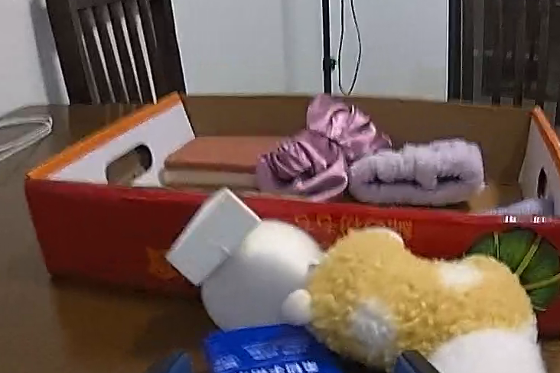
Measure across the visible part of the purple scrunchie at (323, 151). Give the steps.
True size ≈ 5.5 cm
Edge pixels: (295, 134), (347, 186)
Apparent size = √((347 - 295)² + (186 - 134)²) = 74 px
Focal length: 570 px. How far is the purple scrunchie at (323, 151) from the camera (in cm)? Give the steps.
Depth = focal length · true size / apparent size = 570 · 5.5 / 74 = 42.4 cm
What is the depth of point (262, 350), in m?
0.244
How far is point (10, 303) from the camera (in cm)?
33.0
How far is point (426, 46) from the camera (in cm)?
187.4
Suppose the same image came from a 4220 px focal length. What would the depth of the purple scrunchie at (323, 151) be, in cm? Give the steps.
Depth = focal length · true size / apparent size = 4220 · 5.5 / 74 = 313.6 cm
